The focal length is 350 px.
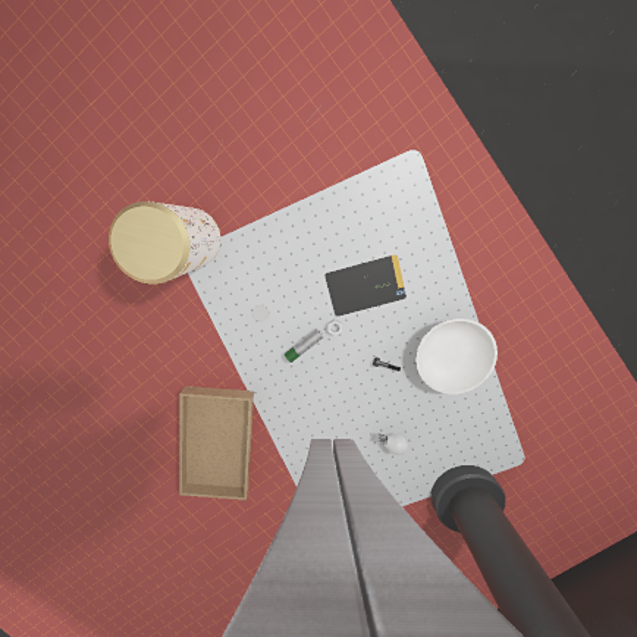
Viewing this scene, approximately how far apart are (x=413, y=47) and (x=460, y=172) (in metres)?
0.134

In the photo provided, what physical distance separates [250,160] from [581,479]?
1.907ft

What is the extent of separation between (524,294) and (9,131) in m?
0.601

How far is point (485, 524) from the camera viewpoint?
1.366ft

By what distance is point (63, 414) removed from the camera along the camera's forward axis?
0.434 m

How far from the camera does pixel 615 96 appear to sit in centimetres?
99.2

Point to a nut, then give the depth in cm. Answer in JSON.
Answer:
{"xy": [335, 322], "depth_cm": 41.2}

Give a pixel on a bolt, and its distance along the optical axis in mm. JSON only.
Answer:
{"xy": [385, 364], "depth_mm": 430}

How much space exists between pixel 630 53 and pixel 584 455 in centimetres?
112.3

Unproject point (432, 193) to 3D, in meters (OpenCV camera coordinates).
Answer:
(0.123, -0.141, 0.387)

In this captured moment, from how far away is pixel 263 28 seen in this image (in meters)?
0.334

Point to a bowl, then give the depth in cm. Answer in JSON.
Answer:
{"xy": [457, 355], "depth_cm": 43.7}

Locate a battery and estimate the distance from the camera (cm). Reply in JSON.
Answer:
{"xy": [304, 345], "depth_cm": 41.2}

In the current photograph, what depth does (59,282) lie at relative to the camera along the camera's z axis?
389 mm

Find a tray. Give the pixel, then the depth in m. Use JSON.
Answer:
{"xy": [215, 442], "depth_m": 0.453}

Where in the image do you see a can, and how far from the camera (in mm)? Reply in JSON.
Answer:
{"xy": [162, 241], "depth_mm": 267}

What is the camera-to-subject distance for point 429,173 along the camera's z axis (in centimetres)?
38.2

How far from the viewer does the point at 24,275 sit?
0.384 meters

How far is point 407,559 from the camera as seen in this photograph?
0.065 meters

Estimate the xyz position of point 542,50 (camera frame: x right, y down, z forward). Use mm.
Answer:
(596, -727, 949)
